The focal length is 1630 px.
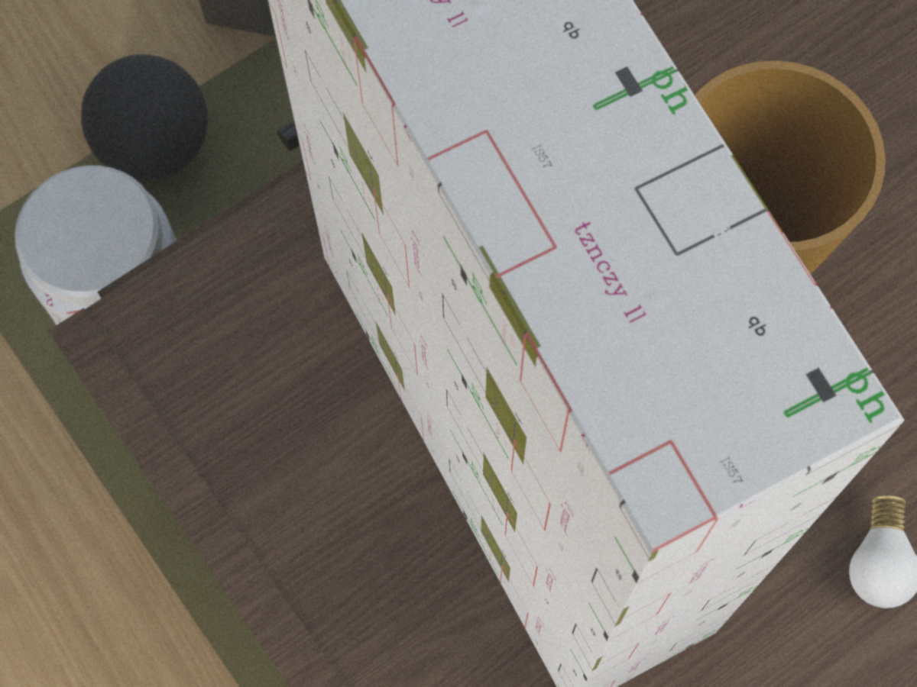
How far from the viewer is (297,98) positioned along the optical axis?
488mm

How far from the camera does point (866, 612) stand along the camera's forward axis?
22.89 inches

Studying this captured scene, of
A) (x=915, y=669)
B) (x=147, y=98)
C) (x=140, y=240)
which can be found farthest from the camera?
(x=147, y=98)

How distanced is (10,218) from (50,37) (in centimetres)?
11.1

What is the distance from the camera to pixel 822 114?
1.839 feet

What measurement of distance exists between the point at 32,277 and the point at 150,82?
0.138 metres

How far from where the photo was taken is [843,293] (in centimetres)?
62.2

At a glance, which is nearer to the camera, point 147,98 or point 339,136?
point 339,136

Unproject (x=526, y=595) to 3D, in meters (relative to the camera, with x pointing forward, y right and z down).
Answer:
(0.533, 0.022, 0.082)

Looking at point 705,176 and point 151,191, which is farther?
point 151,191

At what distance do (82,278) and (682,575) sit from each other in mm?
431

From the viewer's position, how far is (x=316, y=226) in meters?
0.632

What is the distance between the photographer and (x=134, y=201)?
0.748 m

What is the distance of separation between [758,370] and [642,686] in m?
0.268

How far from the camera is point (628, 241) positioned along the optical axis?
1.118ft

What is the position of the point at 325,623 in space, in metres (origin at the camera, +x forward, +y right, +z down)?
(0.581, -0.048, 0.100)

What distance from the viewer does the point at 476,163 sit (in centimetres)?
34.7

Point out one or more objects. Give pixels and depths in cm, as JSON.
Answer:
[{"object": "ball", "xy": [144, 117], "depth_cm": 81.9}]
